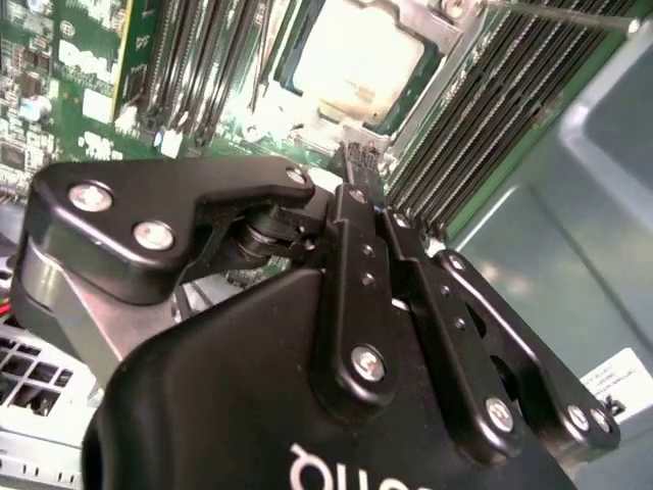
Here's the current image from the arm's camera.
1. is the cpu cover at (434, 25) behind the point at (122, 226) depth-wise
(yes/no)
yes
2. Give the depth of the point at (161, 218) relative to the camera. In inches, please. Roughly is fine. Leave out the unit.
3
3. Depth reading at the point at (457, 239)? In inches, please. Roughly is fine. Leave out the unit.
8
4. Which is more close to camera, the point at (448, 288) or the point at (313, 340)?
point at (313, 340)
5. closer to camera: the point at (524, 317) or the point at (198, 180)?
point at (198, 180)
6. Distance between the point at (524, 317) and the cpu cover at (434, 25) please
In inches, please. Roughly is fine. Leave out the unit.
5
